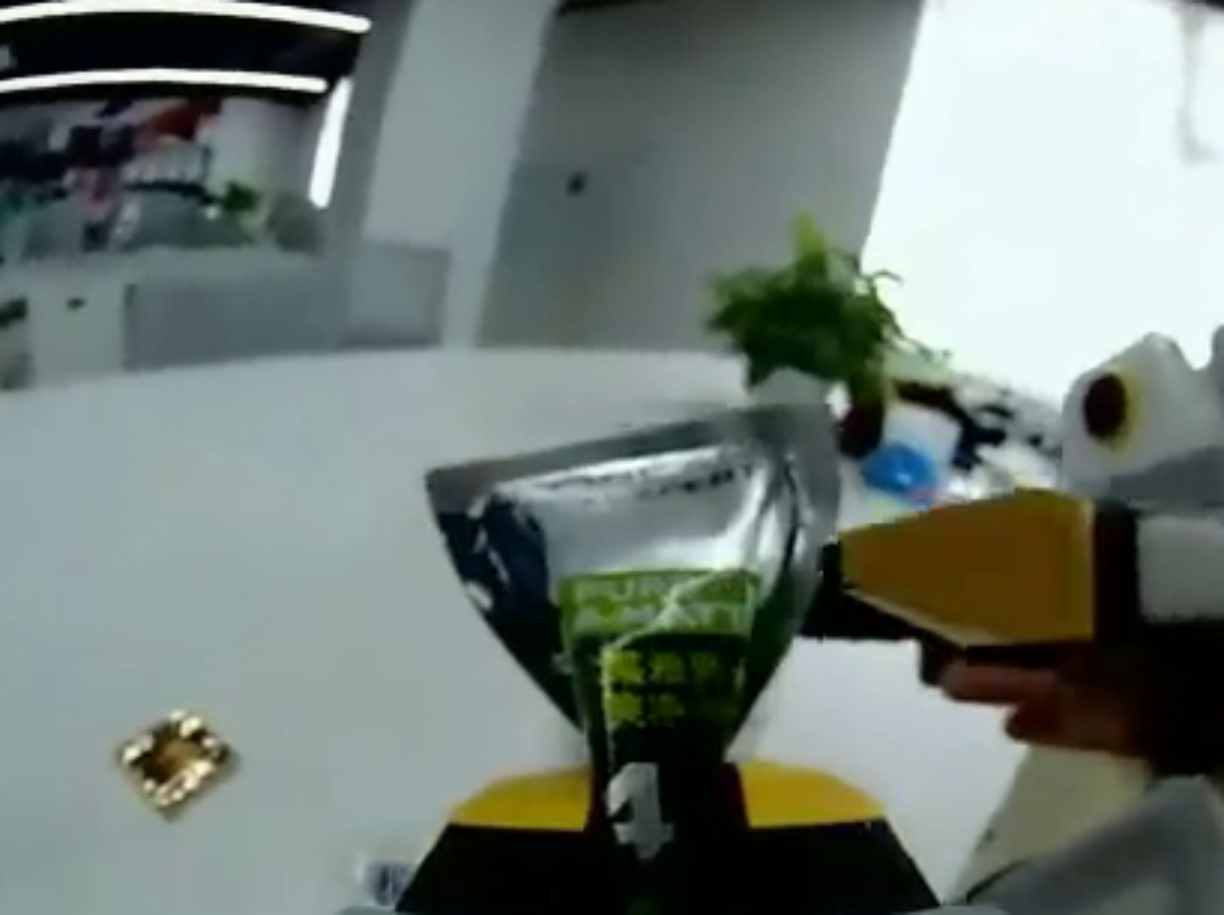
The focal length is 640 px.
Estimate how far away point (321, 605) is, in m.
0.433
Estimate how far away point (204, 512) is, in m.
0.496
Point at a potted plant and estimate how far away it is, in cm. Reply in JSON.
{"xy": [812, 312], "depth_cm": 101.1}
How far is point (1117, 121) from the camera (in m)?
1.505
